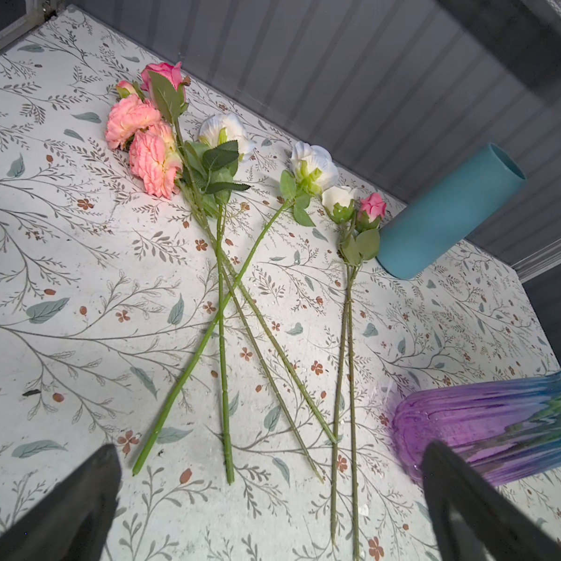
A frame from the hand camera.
> Reading the objects left to right like words in a sentence, does the pink rose @ <132, 115> come after or before the vase @ <528, 425>?
before
> If a sideways scanning beam hits the matte teal cylinder @ <468, 195> after the green stem @ <222, 305>, is it travelling toward the left or right?
right
> Say someone nudges the vase @ <528, 425> straight away from the middle of the picture. Would it slide right or left?
right
> If this image were projected onto a thin screen and watched from in front of the screen, would the green stem @ <222, 305> appear to the right or left of the pink rose @ <132, 115>?
right
